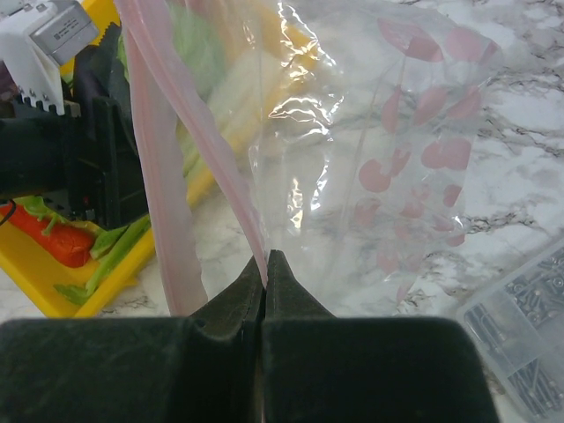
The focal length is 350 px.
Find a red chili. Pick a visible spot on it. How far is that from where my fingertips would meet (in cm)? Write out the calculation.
Where the fingertips would meet: pixel (270, 259), depth ~ 14.9 cm
Red chili: pixel (62, 242), depth ~ 36.3 cm
Forward = object depth - fingertip depth = 36.3 - 14.9 = 21.4 cm
Right of the fingertips ~ -23.0 cm
Down from the fingertips ~ 1.1 cm
Distance = sqrt(forward**2 + right**2 + down**2) = sqrt(21.4**2 + (-23.0)**2 + 1.1**2) = 31.4 cm
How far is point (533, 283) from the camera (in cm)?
32.1
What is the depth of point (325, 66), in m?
0.407
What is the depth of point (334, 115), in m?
0.398
